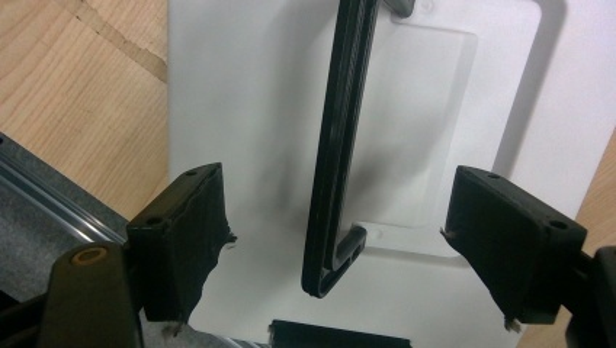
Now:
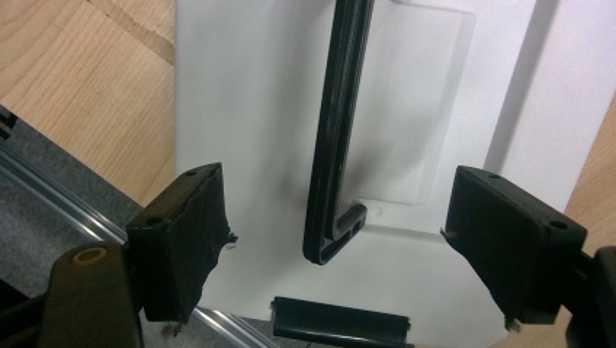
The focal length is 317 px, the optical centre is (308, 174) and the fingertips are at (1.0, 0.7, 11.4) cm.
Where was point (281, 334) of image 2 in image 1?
out of view
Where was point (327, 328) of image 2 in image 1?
out of view
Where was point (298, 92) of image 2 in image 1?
[296, 108]
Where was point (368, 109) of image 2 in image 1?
[372, 115]
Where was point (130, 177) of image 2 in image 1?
[122, 197]
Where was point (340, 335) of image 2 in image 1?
out of view
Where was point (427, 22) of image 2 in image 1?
[429, 40]
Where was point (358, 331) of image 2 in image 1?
out of view
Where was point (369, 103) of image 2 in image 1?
[373, 110]
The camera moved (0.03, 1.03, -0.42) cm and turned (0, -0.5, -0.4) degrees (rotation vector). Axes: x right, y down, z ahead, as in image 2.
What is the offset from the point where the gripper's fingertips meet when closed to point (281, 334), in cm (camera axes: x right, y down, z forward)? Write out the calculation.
Match in image 1: out of view, so can't triangulate
Depth ≈ 16.2 cm
Right of the camera = (x - centre x) * depth / focal length = (281 - 308) * 16.2 / 317 = -1.4 cm
Down from the camera = (y - centre y) * depth / focal length = (334 - 174) * 16.2 / 317 = 8.2 cm
Offset = (right, down, depth) - fingertips = (-1.4, 8.2, 16.2) - (1.0, 0.7, 11.4) = (-2.4, 7.5, 4.8) cm
Between the fingers? no
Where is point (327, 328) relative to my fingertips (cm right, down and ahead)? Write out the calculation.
Match in image 1: out of view, so can't triangulate
Depth ≈ 16.1 cm
Right of the camera = (x - centre x) * depth / focal length = (327 - 308) * 16.1 / 317 = 1.0 cm
Down from the camera = (y - centre y) * depth / focal length = (328 - 174) * 16.1 / 317 = 7.8 cm
Offset = (right, down, depth) - fingertips = (1.0, 7.8, 16.1) - (1.0, 0.7, 11.4) = (0.0, 7.1, 4.7) cm
Between the fingers? no
